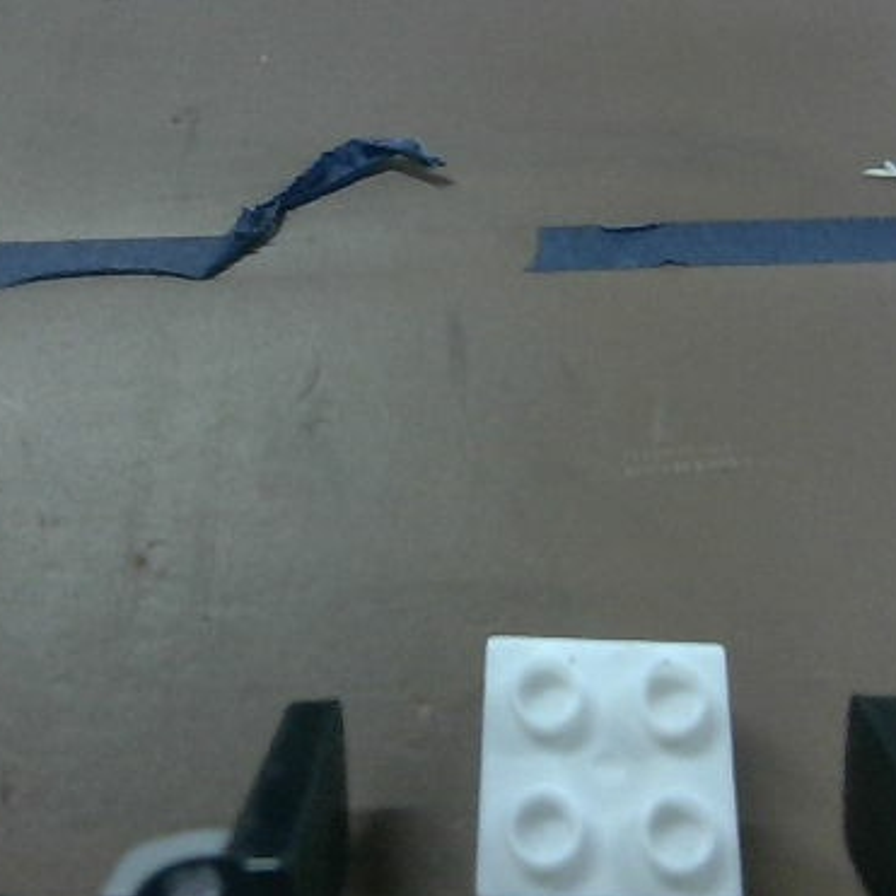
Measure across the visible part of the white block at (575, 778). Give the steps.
True size ≈ 3.1 cm
Edge pixels: (481, 775), (733, 783)
Size in the image = sqrt((733 - 481)^2 + (783 - 775)^2) = 252 px
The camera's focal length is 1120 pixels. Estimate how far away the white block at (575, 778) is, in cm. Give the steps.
Distance from the camera = focal length * true size / size in the image = 1120 * 3.1 / 252 = 13.8 cm
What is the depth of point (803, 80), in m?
0.229
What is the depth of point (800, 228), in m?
0.210
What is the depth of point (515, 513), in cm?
17.9
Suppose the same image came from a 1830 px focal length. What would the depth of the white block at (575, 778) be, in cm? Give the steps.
Distance from the camera = focal length * true size / size in the image = 1830 * 3.1 / 252 = 22.5 cm
